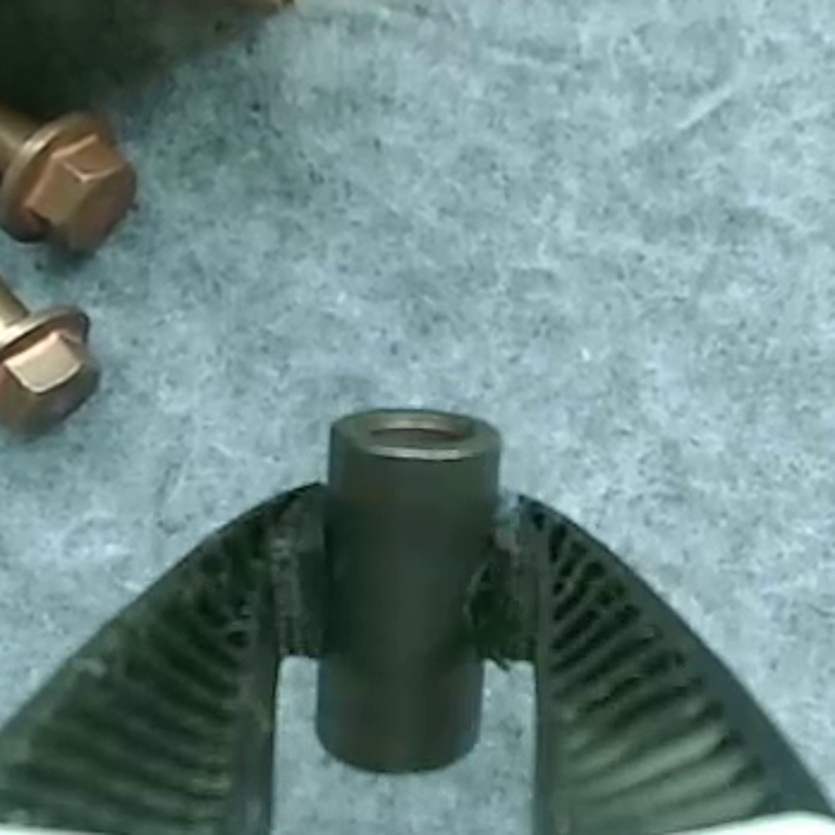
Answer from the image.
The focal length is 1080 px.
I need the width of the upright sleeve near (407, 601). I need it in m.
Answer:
0.015 metres.
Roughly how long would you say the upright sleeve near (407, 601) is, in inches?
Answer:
1.5 inches.
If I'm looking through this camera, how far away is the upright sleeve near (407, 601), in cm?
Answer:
11.0 centimetres.
